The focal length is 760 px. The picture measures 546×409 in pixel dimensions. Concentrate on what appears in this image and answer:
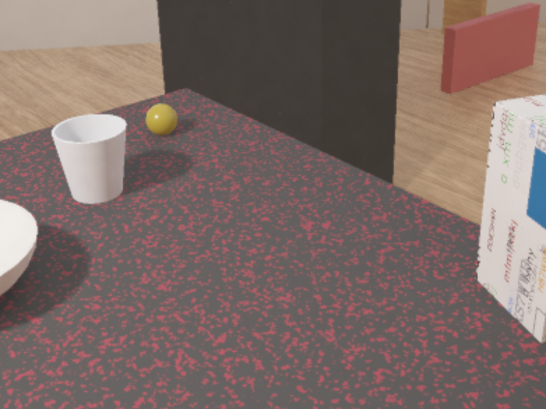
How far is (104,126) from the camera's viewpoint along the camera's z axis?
0.821 metres

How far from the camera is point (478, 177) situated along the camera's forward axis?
228.6cm

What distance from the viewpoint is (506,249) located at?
0.616 m

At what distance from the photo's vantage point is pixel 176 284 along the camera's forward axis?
0.667 metres

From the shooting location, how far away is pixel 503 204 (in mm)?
608
